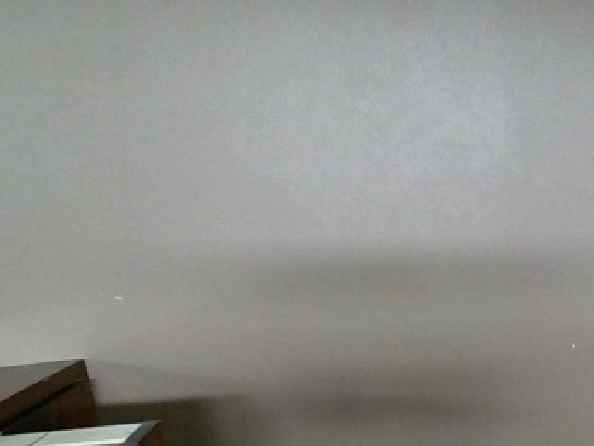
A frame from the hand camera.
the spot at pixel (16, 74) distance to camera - 0.502 meters
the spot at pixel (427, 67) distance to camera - 0.452 meters
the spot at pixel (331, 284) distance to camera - 0.475 meters
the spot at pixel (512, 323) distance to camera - 0.454 meters
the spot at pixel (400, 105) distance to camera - 0.457 meters
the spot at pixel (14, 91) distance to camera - 0.503 meters
